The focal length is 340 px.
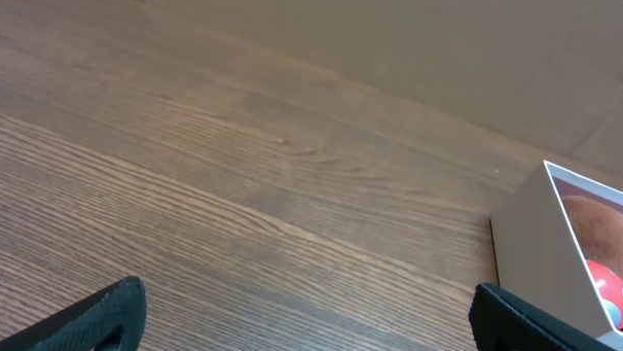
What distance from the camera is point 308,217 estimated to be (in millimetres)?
321

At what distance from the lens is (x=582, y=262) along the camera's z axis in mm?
237

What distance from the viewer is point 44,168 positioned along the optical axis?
0.918 feet

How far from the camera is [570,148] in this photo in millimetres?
586

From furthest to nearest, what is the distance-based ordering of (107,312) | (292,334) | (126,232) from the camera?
(126,232) → (292,334) → (107,312)

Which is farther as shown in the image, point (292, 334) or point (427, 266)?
point (427, 266)

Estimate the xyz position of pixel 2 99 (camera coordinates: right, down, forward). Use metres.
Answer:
(-0.305, -0.075, 0.325)

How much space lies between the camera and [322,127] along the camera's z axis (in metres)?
0.446

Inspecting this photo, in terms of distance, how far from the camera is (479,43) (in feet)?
1.704

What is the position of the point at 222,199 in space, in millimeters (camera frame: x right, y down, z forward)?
(-82, 22, 308)

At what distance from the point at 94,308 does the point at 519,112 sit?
0.654 m

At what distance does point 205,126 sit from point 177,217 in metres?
0.136

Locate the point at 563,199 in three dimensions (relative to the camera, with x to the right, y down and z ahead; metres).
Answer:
(0.260, 0.024, 0.341)

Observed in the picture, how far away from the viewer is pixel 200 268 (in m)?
0.252

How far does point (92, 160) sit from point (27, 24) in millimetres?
295

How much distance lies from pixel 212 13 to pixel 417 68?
369mm

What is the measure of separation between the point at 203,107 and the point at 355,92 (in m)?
0.259

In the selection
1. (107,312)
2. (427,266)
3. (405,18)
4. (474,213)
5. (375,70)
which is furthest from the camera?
(375,70)

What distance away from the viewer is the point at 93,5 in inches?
21.08

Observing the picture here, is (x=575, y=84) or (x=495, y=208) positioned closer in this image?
(x=495, y=208)

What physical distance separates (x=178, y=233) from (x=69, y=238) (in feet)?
0.245

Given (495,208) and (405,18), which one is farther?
(405,18)

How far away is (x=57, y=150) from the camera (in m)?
0.297
